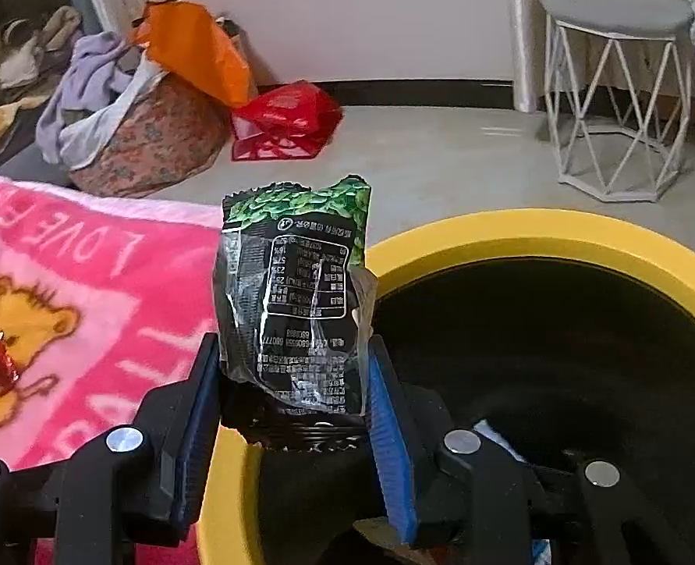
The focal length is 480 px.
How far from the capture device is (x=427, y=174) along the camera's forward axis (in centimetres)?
123.6

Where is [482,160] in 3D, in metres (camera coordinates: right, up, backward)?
(0.368, 0.319, -1.226)

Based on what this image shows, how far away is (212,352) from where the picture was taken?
0.358 feet

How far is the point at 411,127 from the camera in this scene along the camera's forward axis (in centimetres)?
141.5

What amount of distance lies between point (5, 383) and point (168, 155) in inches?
49.55

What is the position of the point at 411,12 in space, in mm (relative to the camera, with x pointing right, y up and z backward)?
(208, 785, -1247)

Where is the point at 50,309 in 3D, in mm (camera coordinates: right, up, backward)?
(-243, -28, -341)

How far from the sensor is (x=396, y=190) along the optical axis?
121.9cm

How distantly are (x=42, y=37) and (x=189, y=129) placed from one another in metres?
0.734

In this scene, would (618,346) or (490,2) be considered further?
(490,2)

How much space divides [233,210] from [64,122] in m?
1.514

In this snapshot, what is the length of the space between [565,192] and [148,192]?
123.6cm

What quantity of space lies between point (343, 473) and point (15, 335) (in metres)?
0.276

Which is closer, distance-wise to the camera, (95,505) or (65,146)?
(95,505)

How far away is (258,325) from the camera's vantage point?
114 mm

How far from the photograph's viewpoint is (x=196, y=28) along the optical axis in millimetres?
1298

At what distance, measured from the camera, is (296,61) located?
1.538 meters

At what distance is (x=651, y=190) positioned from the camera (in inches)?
37.16

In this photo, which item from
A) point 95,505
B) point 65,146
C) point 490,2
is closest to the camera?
point 95,505

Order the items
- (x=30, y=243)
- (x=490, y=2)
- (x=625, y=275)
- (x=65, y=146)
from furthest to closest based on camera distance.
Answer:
(x=65, y=146) > (x=490, y=2) > (x=30, y=243) > (x=625, y=275)

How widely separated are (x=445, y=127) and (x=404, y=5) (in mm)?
389

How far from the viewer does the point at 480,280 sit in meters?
0.268

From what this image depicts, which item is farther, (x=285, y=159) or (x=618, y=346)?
(x=285, y=159)
